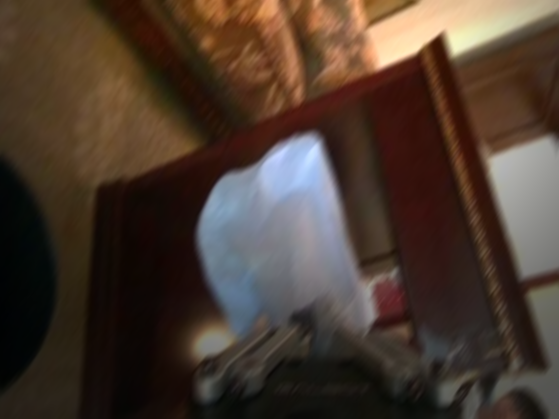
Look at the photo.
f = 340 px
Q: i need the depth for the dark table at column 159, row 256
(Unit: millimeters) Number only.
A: 754
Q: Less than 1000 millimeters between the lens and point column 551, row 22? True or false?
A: false
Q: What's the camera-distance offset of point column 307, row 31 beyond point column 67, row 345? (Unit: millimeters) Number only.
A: 481
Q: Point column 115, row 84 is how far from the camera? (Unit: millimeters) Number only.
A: 985
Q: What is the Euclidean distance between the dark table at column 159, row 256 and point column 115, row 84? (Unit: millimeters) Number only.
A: 459
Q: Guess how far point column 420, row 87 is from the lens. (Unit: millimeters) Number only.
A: 656
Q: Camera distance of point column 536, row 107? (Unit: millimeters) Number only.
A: 2640
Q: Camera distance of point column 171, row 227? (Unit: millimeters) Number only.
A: 764
